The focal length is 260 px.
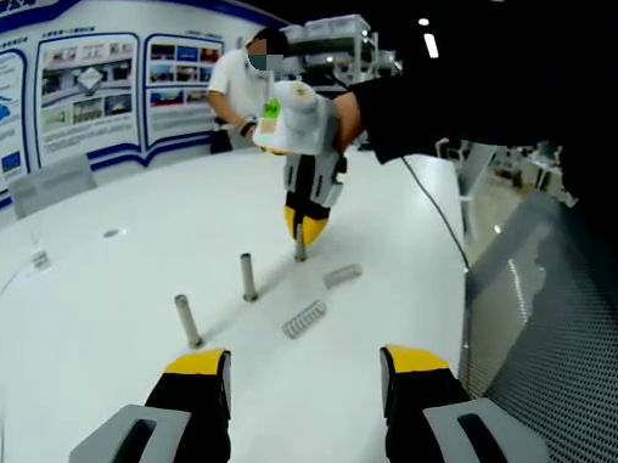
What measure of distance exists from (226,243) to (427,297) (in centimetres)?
30.4

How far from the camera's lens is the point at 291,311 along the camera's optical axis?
0.267 metres

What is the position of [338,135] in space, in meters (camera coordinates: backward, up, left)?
(-0.268, 0.105, -0.033)

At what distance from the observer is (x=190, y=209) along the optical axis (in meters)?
0.533

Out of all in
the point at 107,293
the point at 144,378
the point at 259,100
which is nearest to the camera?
the point at 144,378

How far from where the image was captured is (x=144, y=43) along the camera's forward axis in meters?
1.403

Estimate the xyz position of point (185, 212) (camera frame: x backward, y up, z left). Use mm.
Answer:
(-516, 42, 268)

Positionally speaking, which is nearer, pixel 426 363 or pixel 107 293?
pixel 426 363

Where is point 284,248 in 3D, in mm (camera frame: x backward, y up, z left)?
(-390, -26, 38)

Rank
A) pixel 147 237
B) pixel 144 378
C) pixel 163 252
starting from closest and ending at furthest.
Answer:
pixel 144 378
pixel 163 252
pixel 147 237

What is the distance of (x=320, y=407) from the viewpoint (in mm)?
165

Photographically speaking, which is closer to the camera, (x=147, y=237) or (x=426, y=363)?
(x=426, y=363)

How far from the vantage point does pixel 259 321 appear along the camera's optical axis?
9.88 inches

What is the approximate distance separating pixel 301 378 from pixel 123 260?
328 millimetres

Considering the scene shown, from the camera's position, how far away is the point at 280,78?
2318 millimetres

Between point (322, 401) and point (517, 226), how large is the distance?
1.010 feet

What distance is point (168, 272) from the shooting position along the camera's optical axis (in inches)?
12.37

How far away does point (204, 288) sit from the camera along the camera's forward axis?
293 millimetres

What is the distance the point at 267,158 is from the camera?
1.123 meters

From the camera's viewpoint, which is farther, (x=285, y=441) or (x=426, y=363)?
(x=285, y=441)

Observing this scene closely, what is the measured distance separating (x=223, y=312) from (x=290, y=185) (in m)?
0.177

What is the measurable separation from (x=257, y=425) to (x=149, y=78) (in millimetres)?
2447

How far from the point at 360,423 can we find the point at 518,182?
21.479 ft
